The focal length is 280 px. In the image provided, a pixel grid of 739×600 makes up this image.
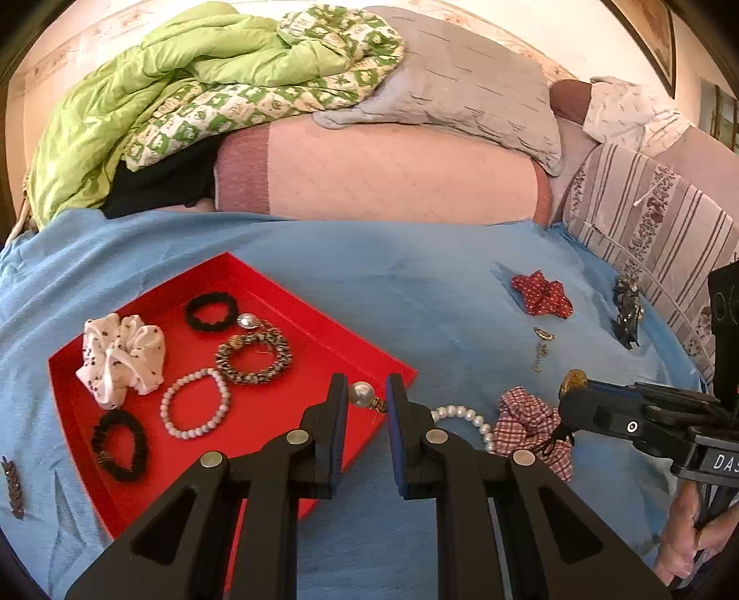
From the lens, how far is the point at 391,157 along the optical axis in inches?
18.42

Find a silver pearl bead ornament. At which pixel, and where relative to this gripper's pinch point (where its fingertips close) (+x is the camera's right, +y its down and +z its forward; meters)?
(361, 393), offset (-0.002, 0.005, -0.003)

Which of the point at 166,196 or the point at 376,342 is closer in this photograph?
the point at 376,342

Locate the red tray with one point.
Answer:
(296,418)

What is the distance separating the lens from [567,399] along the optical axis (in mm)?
105

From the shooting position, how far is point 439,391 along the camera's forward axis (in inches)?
9.31

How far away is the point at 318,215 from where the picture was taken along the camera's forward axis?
482mm

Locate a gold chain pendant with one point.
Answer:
(542, 342)

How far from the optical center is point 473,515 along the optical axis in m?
0.049

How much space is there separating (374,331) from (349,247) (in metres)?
0.165

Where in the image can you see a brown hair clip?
(12, 485)

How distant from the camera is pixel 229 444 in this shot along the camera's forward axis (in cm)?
16.7

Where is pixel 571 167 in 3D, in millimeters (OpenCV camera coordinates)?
(578, -399, 573)

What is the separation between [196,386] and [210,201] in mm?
420

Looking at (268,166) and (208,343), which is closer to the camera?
(208,343)

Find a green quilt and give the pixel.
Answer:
[185,93]

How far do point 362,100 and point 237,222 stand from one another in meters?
0.316

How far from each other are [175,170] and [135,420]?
452 mm

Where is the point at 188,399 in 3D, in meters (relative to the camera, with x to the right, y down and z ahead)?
(-0.139, 0.071, 0.182)

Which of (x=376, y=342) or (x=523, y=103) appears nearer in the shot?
(x=376, y=342)

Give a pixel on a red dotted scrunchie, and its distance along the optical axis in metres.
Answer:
(543, 296), 0.339 metres

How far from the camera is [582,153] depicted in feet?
1.754

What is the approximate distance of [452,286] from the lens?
1.178ft
